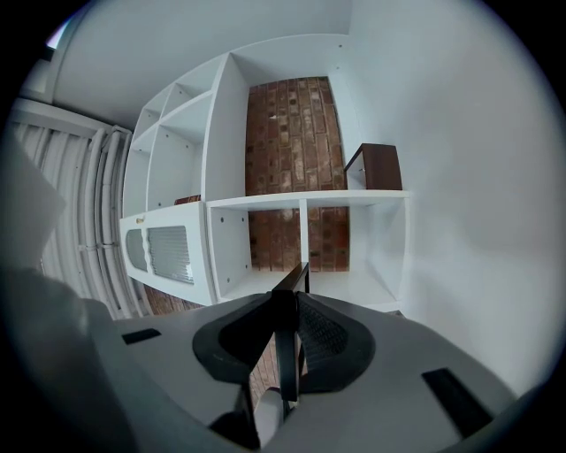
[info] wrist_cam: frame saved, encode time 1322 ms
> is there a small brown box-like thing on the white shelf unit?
yes, there's one on the right side, against the white side panel.
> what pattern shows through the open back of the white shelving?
it's a brick pattern in reddish brown.
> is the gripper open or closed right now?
it looks closed
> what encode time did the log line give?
1322 ms
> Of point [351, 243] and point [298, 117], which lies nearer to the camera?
point [351, 243]
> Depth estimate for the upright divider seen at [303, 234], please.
approximately 282 millimetres
